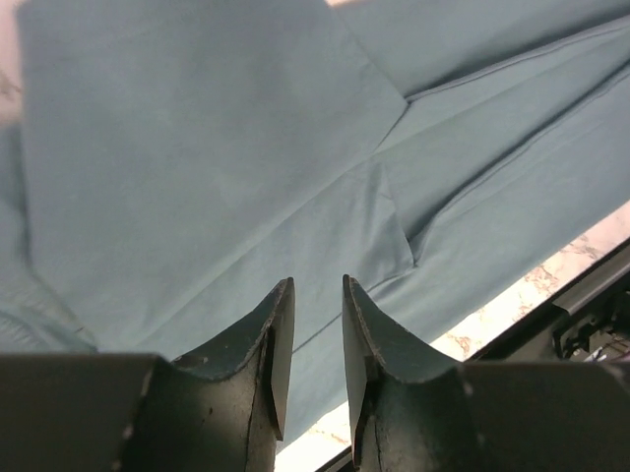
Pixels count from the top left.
does the surface at (353, 48) exceed 390 millimetres in distance from the camera

No

Which is farther away in this picture, the surface at (311, 21) or the surface at (451, 443)?

The surface at (311, 21)

Give the 3D distance separating the surface at (305, 372) and the surface at (311, 21). Don't use digits.

Two hundred thirty-nine millimetres

